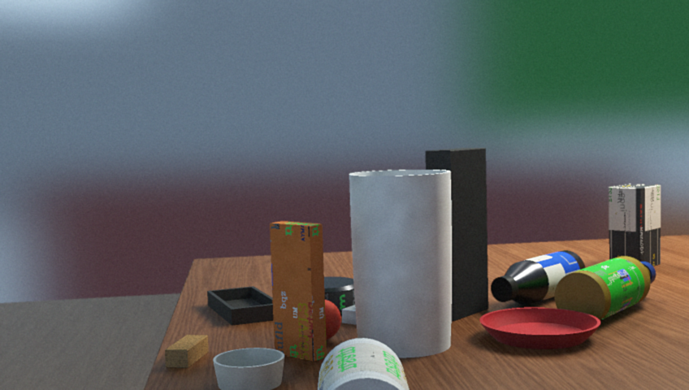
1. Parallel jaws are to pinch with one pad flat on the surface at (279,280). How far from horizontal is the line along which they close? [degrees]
0
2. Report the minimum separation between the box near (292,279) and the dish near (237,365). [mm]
51
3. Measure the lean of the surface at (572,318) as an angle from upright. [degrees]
39
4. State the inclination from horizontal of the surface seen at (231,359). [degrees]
82
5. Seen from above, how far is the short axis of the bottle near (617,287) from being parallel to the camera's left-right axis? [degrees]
41
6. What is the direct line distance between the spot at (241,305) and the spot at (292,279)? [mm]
260
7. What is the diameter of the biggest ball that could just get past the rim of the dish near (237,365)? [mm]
58
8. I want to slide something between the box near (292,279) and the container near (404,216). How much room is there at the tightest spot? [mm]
36
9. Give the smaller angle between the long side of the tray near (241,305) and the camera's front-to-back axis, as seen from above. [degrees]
22
